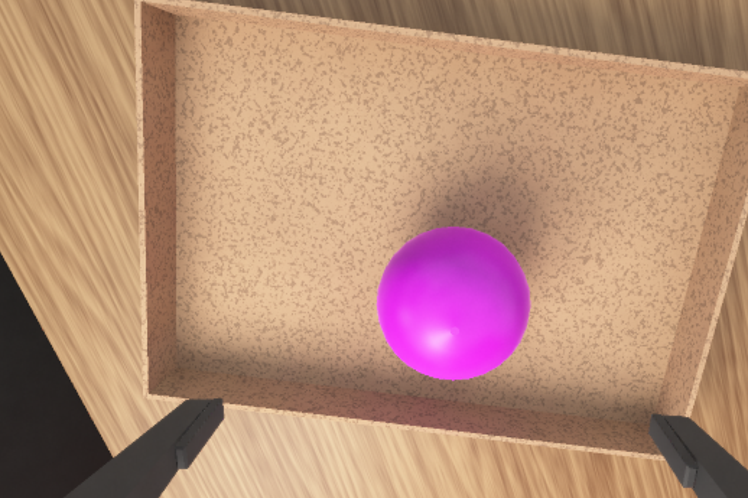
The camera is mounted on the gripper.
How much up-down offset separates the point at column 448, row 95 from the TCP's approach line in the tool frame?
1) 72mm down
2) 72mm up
2
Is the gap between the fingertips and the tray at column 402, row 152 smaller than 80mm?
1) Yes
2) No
2
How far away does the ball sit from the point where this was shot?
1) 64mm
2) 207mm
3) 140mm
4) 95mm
2
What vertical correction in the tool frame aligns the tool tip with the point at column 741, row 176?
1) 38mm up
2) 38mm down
1
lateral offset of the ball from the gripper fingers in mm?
6mm to the right
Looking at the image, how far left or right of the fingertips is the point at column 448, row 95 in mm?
3mm to the right
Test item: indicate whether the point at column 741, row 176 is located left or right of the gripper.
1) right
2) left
1
